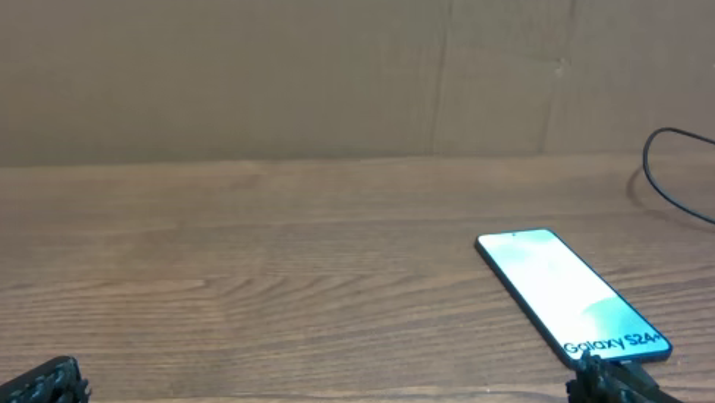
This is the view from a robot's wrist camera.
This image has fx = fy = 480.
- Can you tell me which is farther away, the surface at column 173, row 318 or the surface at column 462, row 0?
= surface at column 462, row 0
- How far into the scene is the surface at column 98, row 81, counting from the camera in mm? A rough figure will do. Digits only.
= 565
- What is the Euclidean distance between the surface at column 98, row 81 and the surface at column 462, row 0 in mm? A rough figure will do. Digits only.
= 445
